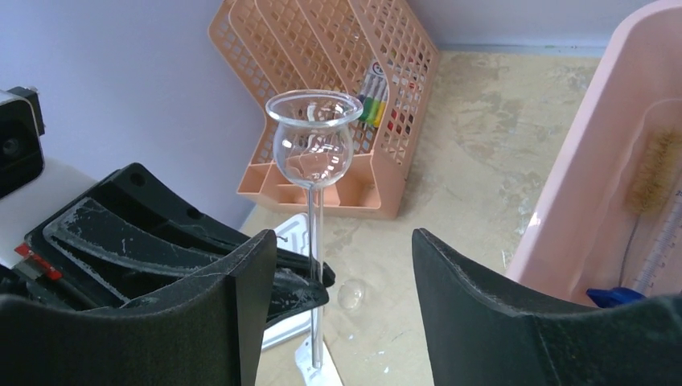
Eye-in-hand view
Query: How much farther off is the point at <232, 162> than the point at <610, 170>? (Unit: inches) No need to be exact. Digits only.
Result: 19
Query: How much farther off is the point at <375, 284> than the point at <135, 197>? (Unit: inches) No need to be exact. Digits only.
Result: 13
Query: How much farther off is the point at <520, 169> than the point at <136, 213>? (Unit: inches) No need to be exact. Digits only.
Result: 10
